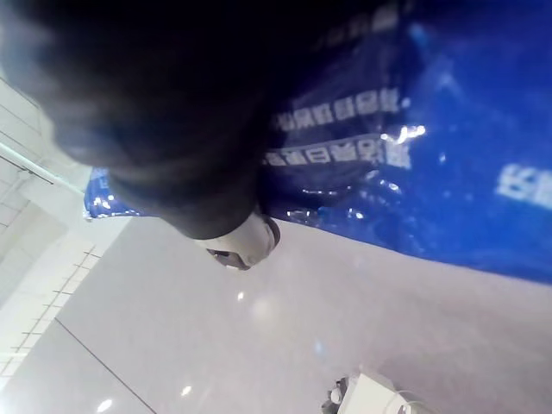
**Question:** Can you tell how far the spot at (90, 152) is from the camera? No need to be exact.
**Answer:** 6 cm

**Question:** the camera and the spot at (414, 324) less than 50 cm apart? Return a boolean.
**Answer:** false

**Question:** depth from camera for the spot at (155, 360)
No need to be exact.
**Answer:** 107 cm

**Question:** i need the depth for the spot at (77, 323)
No need to be exact.
**Answer:** 119 cm

**Question:** What distance is the spot at (80, 324) from the camera at? No need to be exact.
**Answer:** 119 cm

**Question:** How far is the spot at (201, 134) from me, looking through this camera? No need to be exact.
**Answer:** 6 cm

